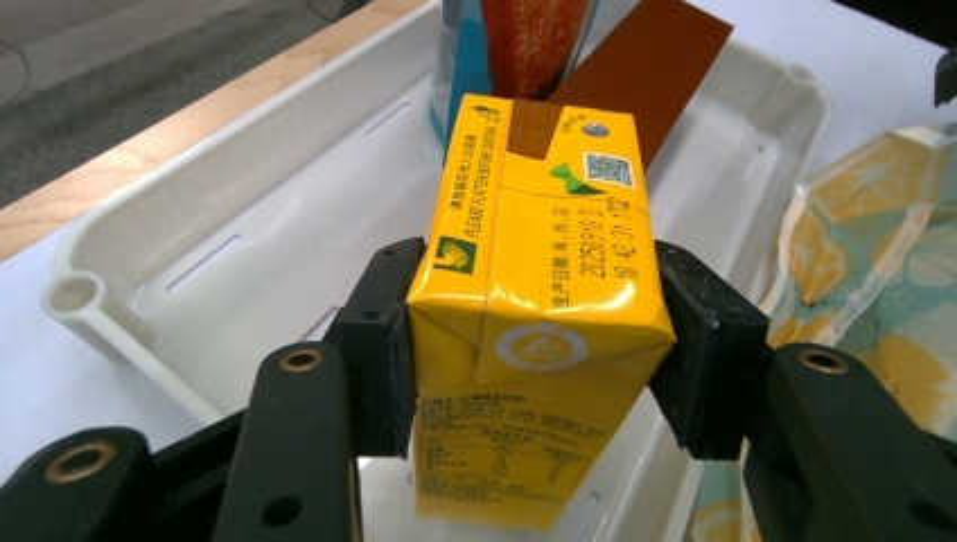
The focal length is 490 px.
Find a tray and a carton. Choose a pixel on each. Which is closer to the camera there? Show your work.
Tray: pixel (208, 267), depth ≈ 19.5 cm
Carton: pixel (542, 335), depth ≈ 7.2 cm
Compare the depths: 7.2 < 19.5
Answer: carton
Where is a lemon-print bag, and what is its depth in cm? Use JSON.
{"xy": [863, 299], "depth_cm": 17.2}
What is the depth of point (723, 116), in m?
0.300
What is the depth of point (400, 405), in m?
0.077
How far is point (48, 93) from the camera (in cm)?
111.8
